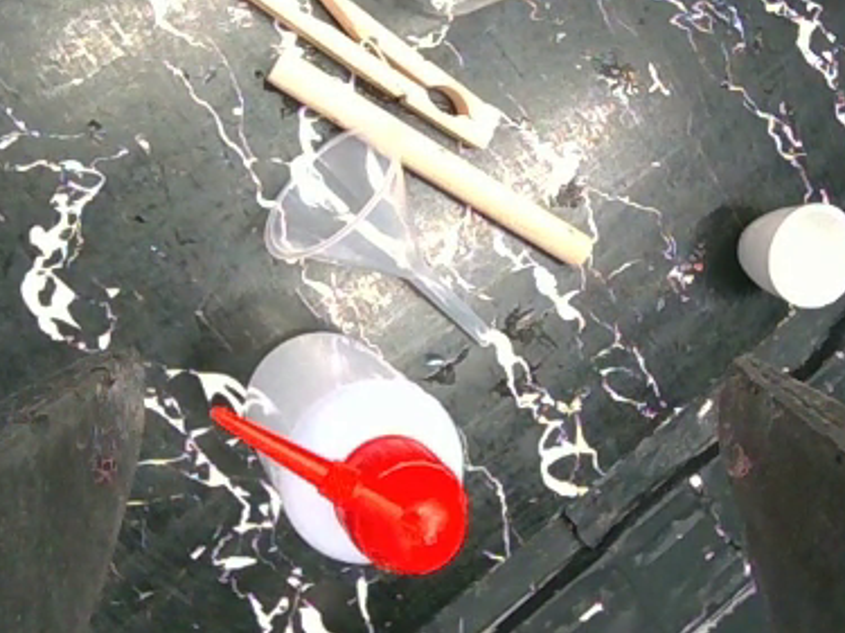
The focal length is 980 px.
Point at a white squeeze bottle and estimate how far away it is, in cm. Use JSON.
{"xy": [357, 438], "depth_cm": 28.7}
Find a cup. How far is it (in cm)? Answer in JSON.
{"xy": [801, 246], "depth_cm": 41.7}
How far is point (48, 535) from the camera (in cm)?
11.5
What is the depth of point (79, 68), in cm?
35.5
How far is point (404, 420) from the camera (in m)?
0.293
